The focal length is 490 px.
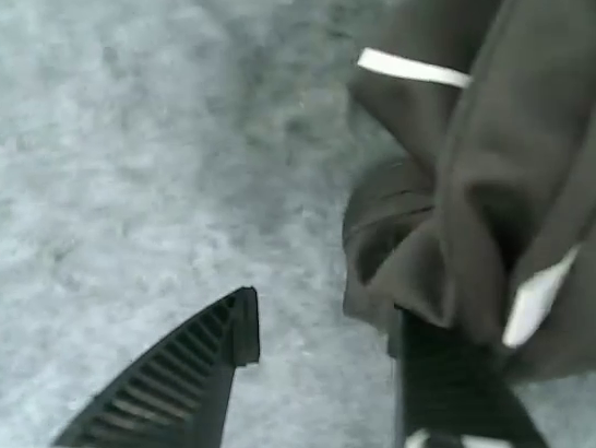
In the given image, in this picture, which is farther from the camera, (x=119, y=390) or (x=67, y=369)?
(x=67, y=369)

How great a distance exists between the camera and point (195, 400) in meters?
0.089

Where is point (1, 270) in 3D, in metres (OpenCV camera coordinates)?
(-0.087, 0.014, 0.144)

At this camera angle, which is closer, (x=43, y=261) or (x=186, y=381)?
(x=186, y=381)

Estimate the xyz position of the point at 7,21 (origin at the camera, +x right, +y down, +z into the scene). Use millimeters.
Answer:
(-71, -50, 119)

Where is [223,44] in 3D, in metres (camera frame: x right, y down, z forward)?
(-0.019, -0.045, 0.123)

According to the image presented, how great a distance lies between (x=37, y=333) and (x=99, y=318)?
0.068 ft

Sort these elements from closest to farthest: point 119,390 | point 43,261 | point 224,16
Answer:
point 119,390, point 224,16, point 43,261

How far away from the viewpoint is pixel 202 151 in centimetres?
13.2

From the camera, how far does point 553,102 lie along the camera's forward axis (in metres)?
0.107

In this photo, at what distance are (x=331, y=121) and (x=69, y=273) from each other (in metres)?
0.088

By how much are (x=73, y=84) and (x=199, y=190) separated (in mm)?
41

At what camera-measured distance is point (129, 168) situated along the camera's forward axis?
133 millimetres

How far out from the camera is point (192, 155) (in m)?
0.133

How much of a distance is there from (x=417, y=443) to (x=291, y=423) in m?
0.100

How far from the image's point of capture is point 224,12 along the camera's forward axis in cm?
12.0

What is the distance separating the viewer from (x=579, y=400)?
0.168m

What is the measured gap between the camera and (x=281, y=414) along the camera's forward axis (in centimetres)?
16.6

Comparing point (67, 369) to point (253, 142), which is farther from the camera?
point (67, 369)

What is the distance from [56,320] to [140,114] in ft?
0.231

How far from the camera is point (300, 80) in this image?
12.7cm

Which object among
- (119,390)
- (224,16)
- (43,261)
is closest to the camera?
(119,390)

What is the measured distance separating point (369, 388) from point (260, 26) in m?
0.116
